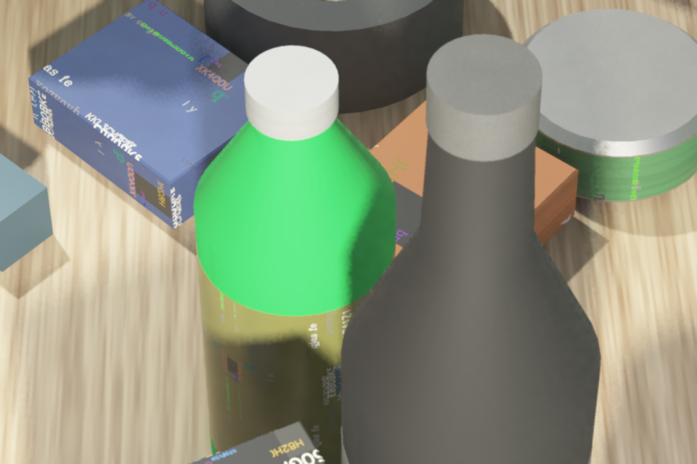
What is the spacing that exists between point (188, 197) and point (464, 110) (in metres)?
0.384

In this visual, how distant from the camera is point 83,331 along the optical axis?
3.286 ft

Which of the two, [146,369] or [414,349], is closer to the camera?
[414,349]

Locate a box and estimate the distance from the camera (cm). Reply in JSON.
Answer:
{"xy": [145, 106], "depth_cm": 104.4}

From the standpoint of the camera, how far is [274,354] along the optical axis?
0.873 meters

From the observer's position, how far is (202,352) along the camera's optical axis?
3.262 ft

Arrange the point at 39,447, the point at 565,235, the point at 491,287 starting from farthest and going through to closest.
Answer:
the point at 565,235 → the point at 39,447 → the point at 491,287

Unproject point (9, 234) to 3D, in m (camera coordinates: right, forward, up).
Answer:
(-0.133, 1.012, -0.001)

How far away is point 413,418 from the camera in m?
0.728

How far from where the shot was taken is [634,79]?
1044 mm

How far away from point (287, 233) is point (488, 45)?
179 mm

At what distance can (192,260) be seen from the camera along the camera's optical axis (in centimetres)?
102.6

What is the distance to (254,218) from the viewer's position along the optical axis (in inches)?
33.02

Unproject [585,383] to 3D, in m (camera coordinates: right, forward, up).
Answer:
(0.068, 0.739, -0.044)

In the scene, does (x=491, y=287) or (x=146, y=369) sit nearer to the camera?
(x=491, y=287)

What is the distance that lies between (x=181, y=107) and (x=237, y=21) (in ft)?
0.154

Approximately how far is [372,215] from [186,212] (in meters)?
0.200

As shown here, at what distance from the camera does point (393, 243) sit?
2.856ft
